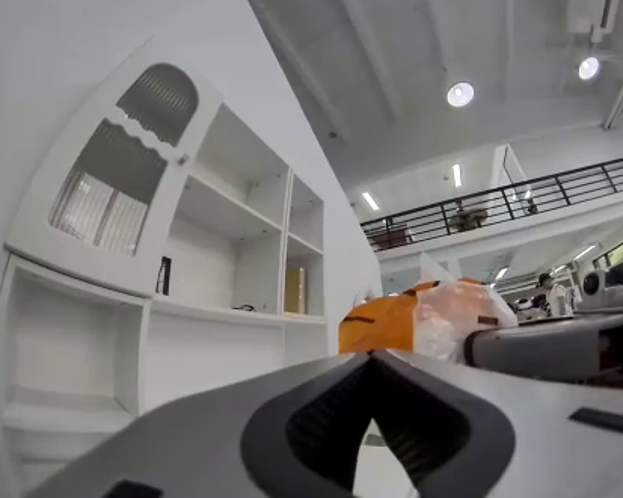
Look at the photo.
Question: Figure out the depth difference between the spot at pixel x=168, y=288 and the closer spot at pixel x=159, y=298
Tell me briefly.
Answer: 8.4 in.

Question: Figure out the depth difference between the spot at pixel x=522, y=233 and the closer spot at pixel x=284, y=346
Tell me briefly.
Answer: 45.0 in.

Question: Figure out the depth difference between the spot at pixel x=474, y=237 and the closer spot at pixel x=287, y=337
Tell me briefly.
Answer: 57.5 in.

